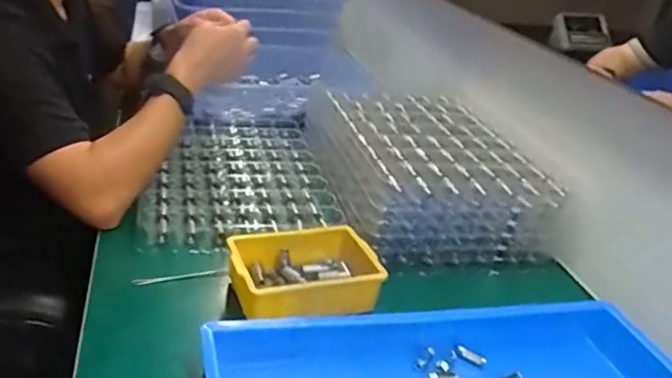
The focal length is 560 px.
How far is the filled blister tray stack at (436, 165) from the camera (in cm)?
77.1
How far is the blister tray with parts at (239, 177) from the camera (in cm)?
81.0
